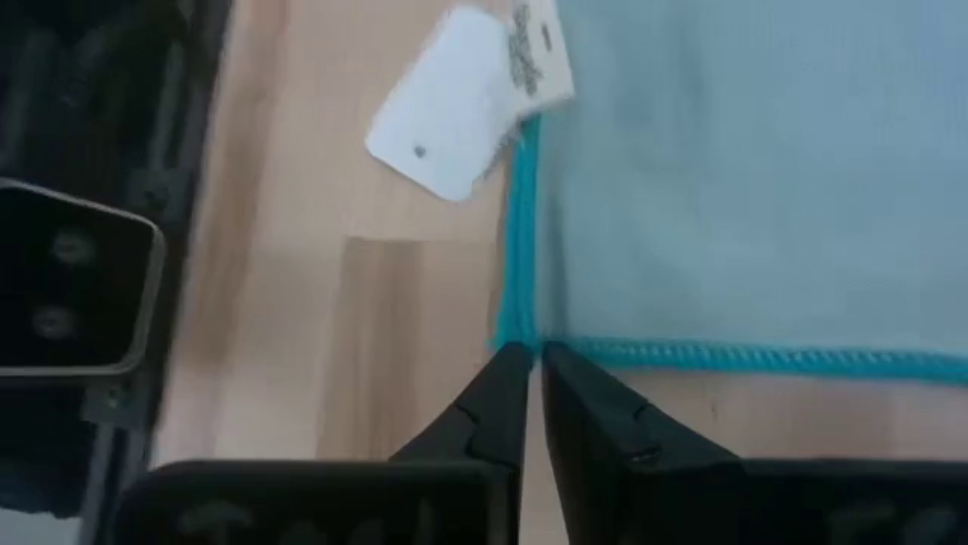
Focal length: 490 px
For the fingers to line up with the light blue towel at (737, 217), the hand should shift 1.8 inches right.
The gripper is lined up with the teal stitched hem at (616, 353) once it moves 0.7 inches right and 0.0 inches up.
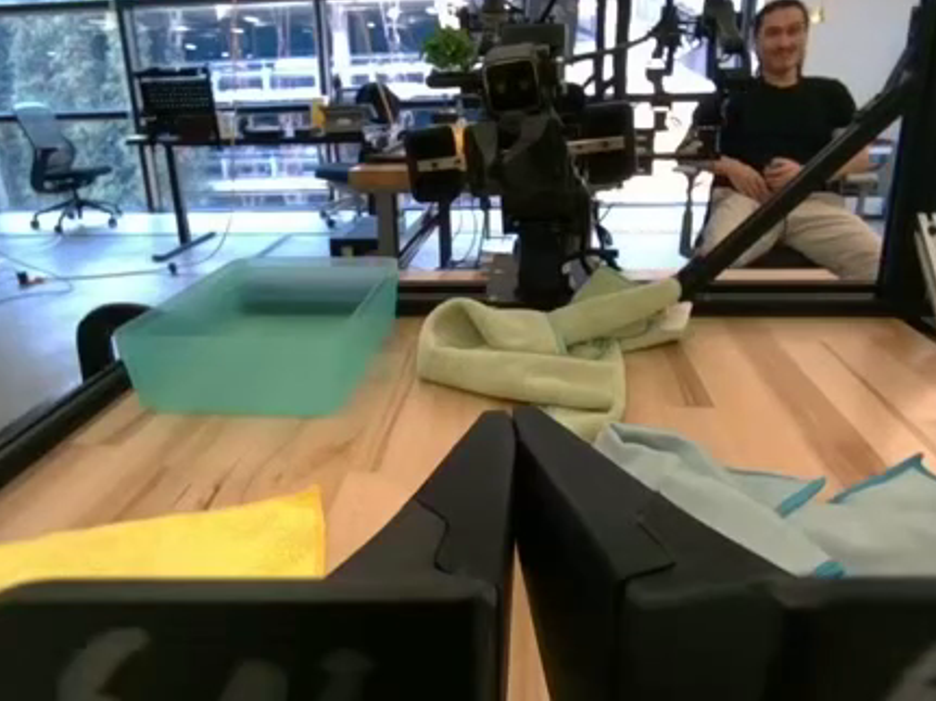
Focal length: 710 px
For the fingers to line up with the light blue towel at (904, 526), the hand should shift 9.5 inches right.
